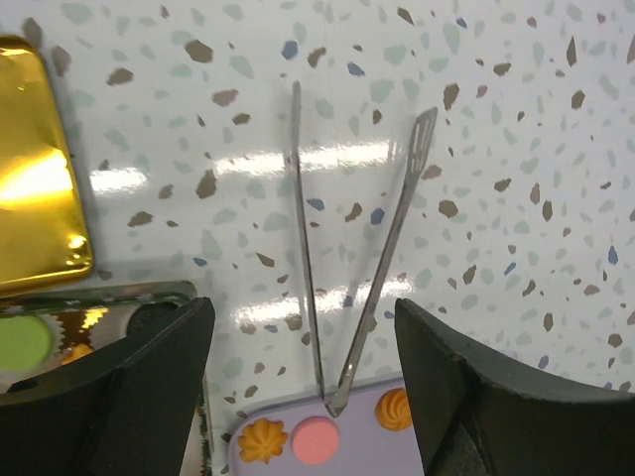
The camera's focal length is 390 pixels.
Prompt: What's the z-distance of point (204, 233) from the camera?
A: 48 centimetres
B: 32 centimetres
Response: B

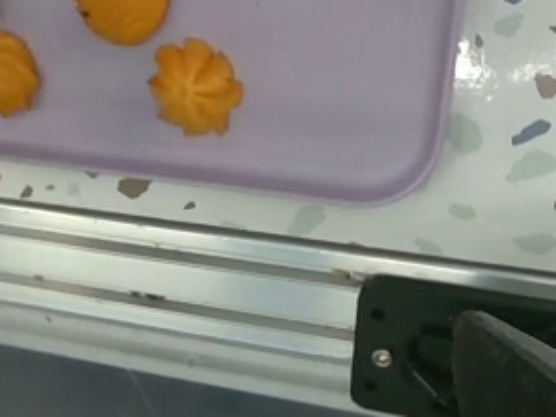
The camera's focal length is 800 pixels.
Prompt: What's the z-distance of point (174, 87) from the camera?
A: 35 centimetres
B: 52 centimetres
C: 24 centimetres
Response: A

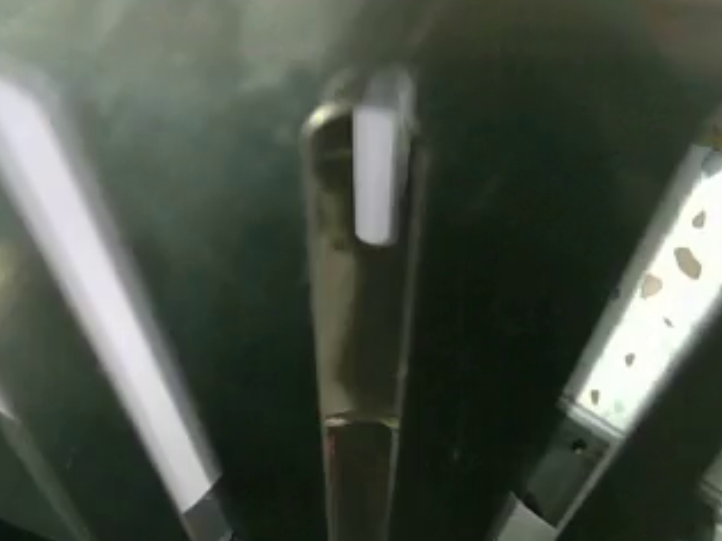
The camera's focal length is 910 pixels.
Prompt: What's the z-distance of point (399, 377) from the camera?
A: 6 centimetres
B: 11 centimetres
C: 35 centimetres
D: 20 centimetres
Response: A

